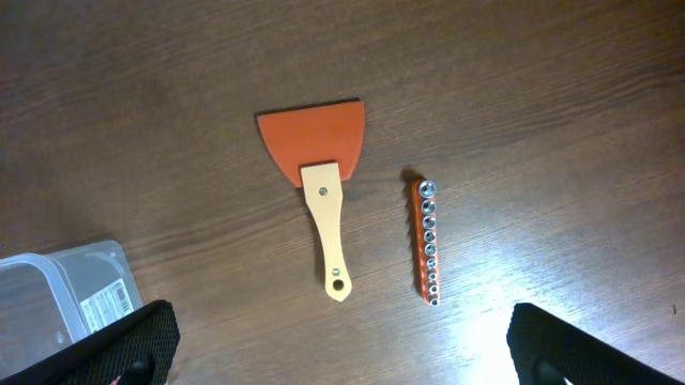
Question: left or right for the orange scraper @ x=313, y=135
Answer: Left, that's it.

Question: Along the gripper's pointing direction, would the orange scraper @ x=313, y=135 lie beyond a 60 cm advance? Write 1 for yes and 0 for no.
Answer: 0

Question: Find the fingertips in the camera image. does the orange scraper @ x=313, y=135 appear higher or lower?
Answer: In the camera image, the orange scraper @ x=313, y=135 appears higher than the fingertips.

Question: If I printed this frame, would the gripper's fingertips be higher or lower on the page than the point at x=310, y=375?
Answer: In the frame, the gripper's fingertips appear higher than the point at x=310, y=375.

